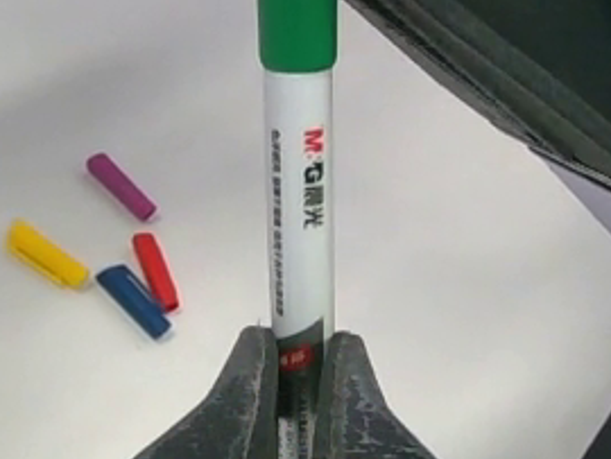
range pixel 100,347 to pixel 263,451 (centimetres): 32.8
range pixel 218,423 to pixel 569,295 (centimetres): 56.0
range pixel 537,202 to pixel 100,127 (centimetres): 34.5
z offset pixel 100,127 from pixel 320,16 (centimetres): 37.0
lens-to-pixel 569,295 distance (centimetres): 62.5
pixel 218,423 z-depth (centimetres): 10.2
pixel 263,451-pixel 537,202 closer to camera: pixel 263,451
